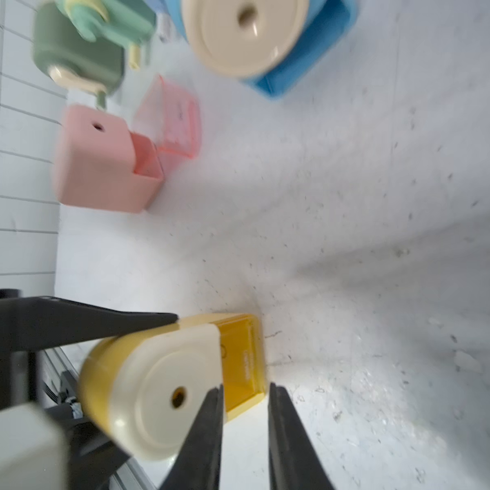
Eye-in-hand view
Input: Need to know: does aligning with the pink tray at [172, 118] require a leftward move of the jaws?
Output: Yep
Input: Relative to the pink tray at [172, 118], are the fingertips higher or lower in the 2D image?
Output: Lower
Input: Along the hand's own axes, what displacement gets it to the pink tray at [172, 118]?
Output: 2.3 inches to the left, then 2.9 inches up, then 6.4 inches forward
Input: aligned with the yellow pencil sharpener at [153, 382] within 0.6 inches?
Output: Nope
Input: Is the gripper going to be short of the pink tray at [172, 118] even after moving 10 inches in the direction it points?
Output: Nope
